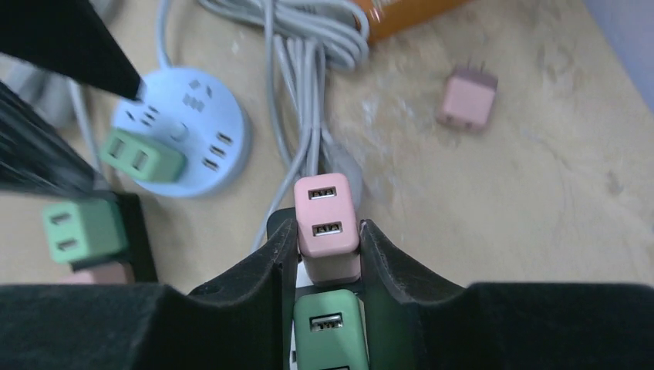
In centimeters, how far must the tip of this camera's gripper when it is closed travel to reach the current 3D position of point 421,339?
10.0

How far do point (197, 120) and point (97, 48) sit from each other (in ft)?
0.349

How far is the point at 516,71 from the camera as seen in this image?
316 mm

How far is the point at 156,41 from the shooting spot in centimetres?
28.9

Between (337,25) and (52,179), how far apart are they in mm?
229

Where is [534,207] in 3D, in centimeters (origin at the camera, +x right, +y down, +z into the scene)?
(18.5, 1.6, 30.5)

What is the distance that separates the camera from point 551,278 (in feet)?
0.984

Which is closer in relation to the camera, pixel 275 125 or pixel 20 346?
pixel 20 346

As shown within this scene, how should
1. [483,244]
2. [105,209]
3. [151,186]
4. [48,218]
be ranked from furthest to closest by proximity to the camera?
[483,244], [151,186], [105,209], [48,218]

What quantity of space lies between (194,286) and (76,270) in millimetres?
88

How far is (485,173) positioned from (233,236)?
23.6cm

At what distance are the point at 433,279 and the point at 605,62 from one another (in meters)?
0.365

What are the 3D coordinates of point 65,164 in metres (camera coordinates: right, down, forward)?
(-0.095, -0.009, 0.117)

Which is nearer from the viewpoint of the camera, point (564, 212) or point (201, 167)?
point (201, 167)

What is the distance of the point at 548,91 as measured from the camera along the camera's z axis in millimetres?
315

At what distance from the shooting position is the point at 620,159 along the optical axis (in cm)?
31.0

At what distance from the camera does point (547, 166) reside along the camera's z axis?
0.309 m

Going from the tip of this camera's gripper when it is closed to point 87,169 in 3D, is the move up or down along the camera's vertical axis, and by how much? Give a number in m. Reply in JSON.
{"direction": "up", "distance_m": 0.023}

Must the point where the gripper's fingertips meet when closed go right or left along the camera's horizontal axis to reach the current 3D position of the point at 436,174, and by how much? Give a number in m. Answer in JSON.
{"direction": "right", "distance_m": 0.096}

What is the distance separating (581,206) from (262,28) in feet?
1.120

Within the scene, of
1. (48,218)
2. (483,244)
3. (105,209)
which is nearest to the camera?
(48,218)

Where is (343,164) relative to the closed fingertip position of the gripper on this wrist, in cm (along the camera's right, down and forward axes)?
(1.0, -3.6, 12.1)

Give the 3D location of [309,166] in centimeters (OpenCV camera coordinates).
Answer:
(-1.9, -2.0, 26.7)

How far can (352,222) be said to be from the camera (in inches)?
5.55

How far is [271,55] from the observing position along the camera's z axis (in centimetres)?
28.2

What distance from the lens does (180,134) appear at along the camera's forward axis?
0.275 m

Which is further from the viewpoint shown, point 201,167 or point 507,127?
point 507,127
